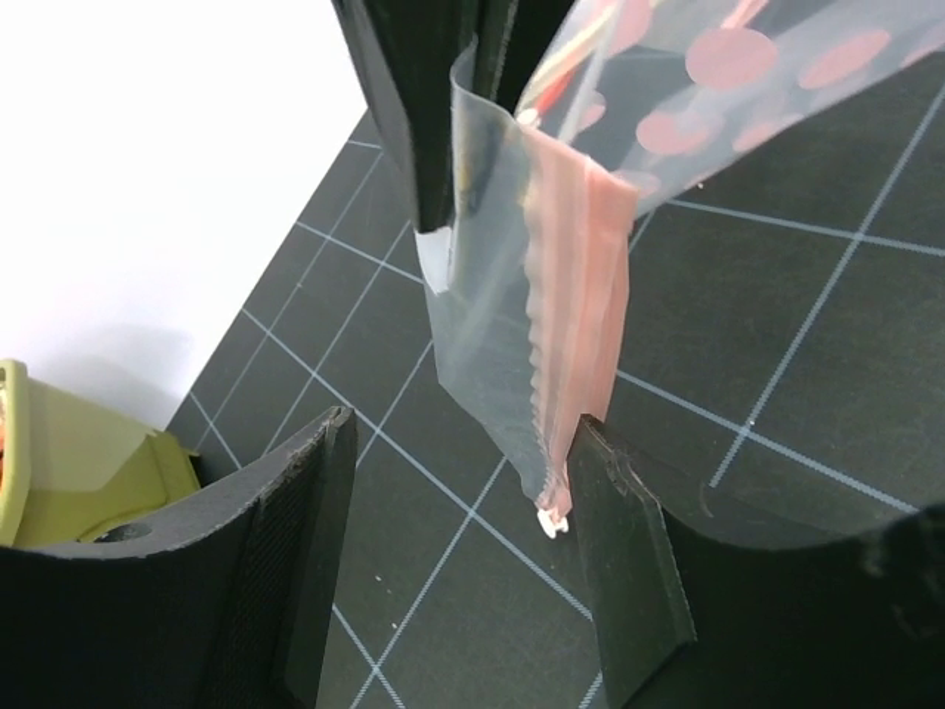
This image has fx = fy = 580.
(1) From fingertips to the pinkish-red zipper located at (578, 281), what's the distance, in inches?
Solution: 2.7
